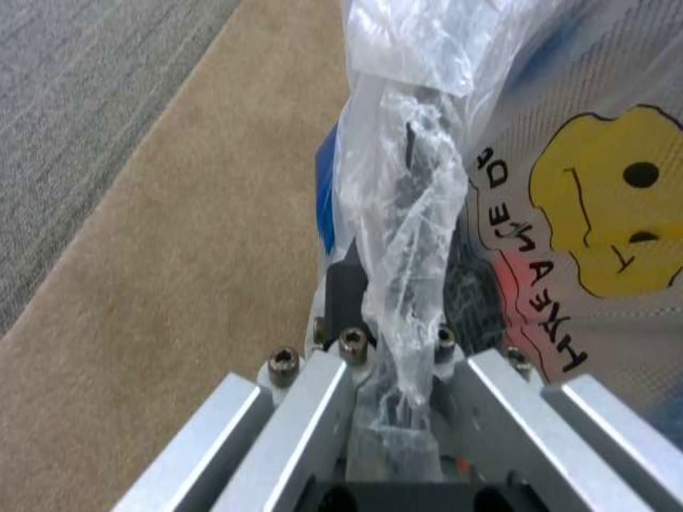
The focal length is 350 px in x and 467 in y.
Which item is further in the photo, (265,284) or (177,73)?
(177,73)

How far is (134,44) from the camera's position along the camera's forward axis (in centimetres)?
57.3

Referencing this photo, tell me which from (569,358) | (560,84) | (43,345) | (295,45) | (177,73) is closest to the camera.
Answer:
(560,84)

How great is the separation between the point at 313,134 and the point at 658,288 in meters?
0.47

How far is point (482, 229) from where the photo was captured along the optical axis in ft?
0.84

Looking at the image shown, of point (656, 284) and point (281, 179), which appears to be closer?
point (656, 284)

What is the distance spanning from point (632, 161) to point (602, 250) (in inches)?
1.82

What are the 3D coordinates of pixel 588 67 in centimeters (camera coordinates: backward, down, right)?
(-17.5, -7.3, 12.7)

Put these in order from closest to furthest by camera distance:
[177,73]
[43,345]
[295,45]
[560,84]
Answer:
[560,84], [43,345], [177,73], [295,45]

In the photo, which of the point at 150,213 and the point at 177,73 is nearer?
the point at 150,213

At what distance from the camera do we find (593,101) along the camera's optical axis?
0.597 feet

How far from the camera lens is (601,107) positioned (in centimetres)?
18.2

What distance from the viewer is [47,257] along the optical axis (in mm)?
399

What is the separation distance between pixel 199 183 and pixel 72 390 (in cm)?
23.7

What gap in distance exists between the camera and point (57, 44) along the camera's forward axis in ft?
1.75

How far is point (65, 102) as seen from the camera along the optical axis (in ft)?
1.62

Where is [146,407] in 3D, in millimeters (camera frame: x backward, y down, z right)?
(-356, 116, -200)

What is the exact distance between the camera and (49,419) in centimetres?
33.2

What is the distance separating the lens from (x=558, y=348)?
0.787 ft

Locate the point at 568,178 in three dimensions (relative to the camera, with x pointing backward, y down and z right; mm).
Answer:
(-206, -36, 137)

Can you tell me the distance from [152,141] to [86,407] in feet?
0.92

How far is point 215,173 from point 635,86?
0.46m

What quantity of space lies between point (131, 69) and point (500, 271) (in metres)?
0.59
